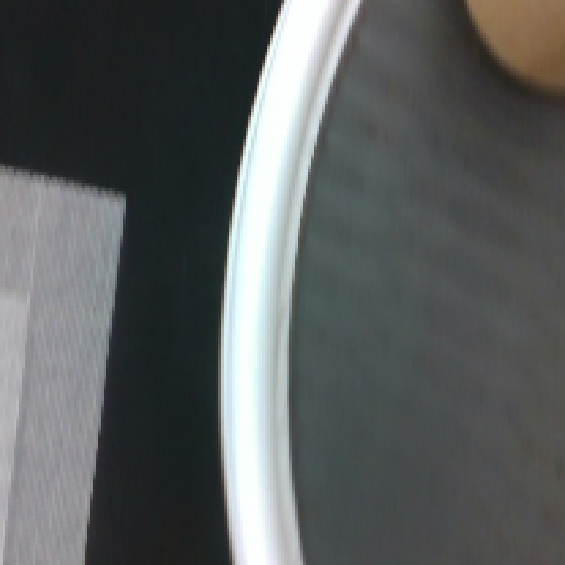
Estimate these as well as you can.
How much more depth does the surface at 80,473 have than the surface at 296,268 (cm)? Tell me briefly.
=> 17.2 centimeters farther.
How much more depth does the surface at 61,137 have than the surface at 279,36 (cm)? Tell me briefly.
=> 17.9 centimeters farther.
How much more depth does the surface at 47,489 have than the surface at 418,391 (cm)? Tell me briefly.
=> 16.7 centimeters farther.
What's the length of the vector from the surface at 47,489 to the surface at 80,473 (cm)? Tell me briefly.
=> approx 1.7 centimeters
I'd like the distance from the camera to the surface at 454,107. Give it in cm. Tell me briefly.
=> Roughly 18.3 centimeters from the viewpoint.
